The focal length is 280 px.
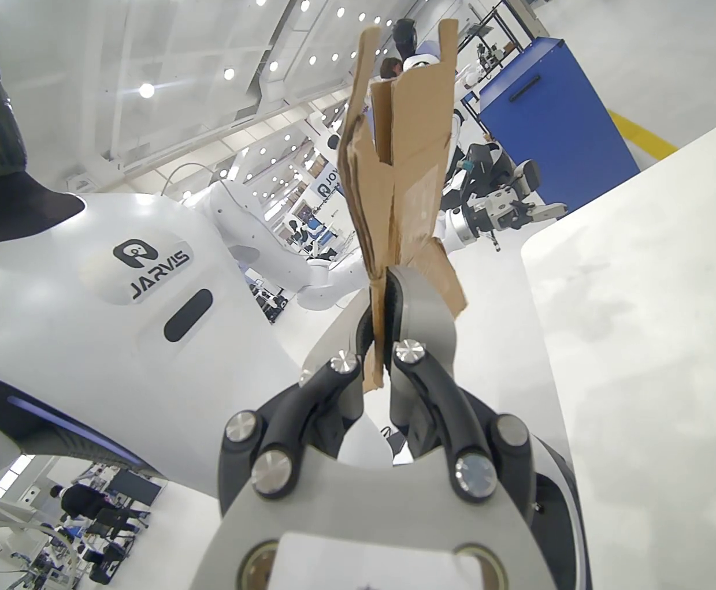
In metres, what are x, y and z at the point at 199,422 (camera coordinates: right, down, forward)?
(-0.167, 0.136, 0.300)

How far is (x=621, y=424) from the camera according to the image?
0.319 meters

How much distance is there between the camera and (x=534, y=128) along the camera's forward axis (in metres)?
1.175

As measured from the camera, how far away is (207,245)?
332mm

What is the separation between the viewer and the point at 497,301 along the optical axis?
1695 mm

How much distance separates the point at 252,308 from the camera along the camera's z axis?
1.279ft

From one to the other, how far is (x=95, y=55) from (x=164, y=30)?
3.212 feet

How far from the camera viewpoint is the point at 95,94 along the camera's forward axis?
3508 mm

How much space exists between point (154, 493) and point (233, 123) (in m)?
6.613

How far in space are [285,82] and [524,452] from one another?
7244mm

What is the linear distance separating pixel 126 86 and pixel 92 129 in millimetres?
818

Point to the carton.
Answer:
(397, 183)

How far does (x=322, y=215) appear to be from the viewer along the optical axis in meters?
5.435

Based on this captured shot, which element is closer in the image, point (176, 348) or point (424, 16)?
point (176, 348)

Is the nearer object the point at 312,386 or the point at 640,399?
the point at 312,386

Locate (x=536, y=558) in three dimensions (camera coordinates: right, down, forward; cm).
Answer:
(3.1, 4.6, 4.4)

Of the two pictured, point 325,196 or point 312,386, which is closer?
point 312,386

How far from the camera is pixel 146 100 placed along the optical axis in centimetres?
408.2
